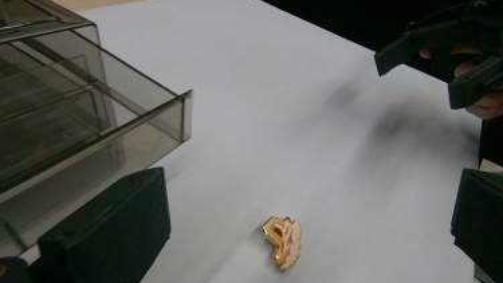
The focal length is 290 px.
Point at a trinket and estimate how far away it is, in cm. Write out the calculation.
Position in the image: (285, 243)
Endpoints: (276, 217), (294, 260)
Span in the image = sqrt((294 - 276)**2 + (260 - 217)**2) = 47 px
True span ~ 3.0 cm
Depth = focal length * true span / span in the image = 290 * 3.0 / 47 = 18.5 cm
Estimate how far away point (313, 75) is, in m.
0.379
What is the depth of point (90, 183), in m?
0.105
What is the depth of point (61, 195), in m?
0.095
